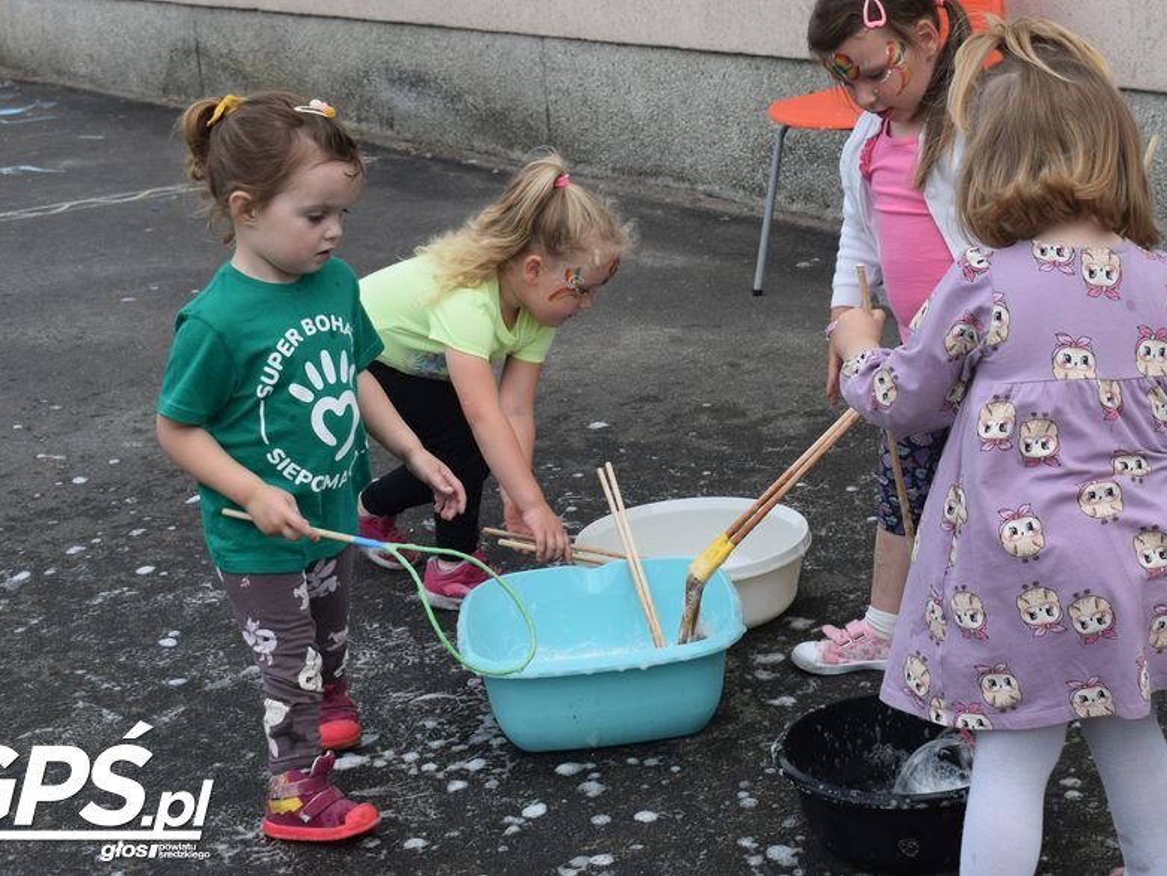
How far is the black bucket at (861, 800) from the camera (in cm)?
267.2
